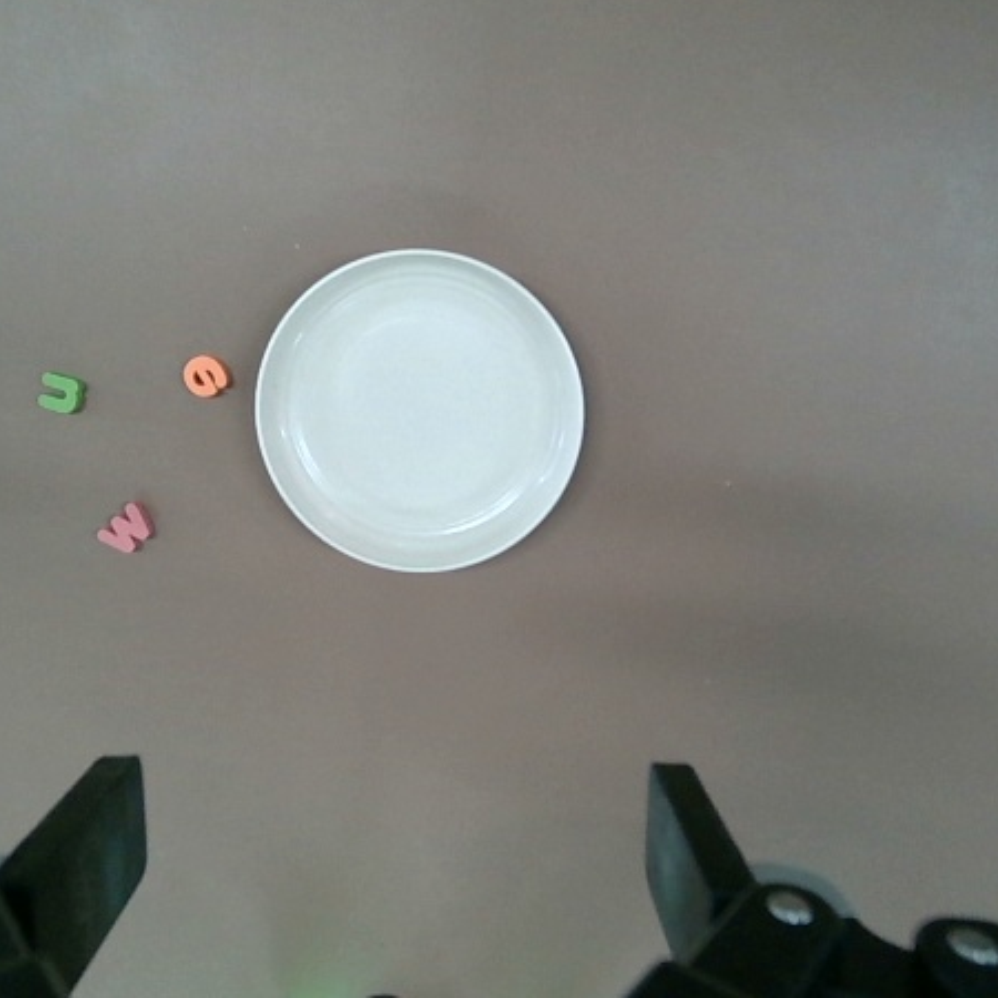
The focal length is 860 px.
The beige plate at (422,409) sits 53.7 cm from the camera.
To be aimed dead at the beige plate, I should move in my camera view up.
